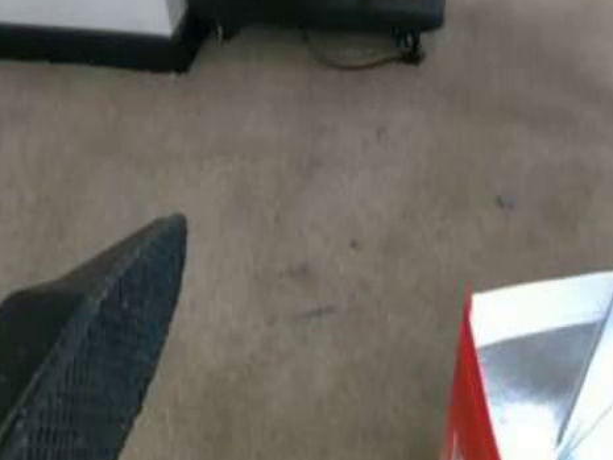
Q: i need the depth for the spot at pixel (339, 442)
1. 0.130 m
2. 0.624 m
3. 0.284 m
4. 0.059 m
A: 2
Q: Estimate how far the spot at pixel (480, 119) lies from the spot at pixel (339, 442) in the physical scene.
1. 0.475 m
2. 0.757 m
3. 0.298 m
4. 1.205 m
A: 1
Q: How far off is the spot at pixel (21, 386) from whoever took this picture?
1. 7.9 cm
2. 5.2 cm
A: 1
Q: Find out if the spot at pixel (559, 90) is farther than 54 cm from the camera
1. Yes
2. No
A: 1
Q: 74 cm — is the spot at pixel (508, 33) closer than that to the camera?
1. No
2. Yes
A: 1
